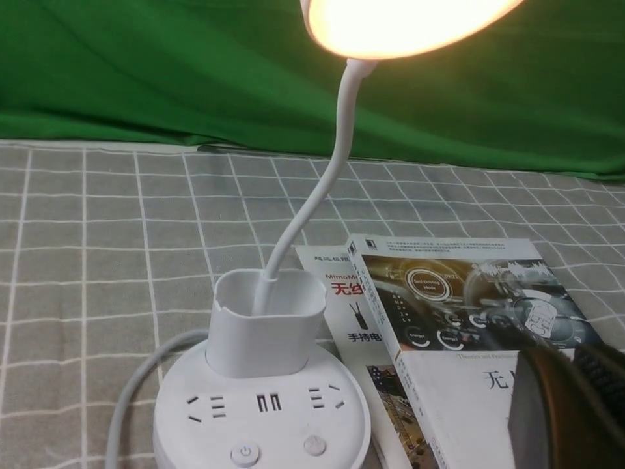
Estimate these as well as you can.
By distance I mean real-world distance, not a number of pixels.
spatial distance the spot at pixel [556, 78] to the spot at pixel [480, 112]: 0.101 m
depth of the spot at pixel [350, 437]: 0.375 m
lens-to-spot at pixel [277, 281] distance: 0.408 m
camera-to-spot at pixel [556, 78] distance: 0.715 m
spatial distance the spot at pixel [32, 194] to the spot at pixel [189, 220]: 0.154 m
camera-to-spot at pixel [159, 296] distance: 0.515 m
range the spot at pixel [159, 296] to the spot at pixel [277, 281]: 0.154 m
the spot at pixel [480, 112] depth from viewpoint: 0.725 m
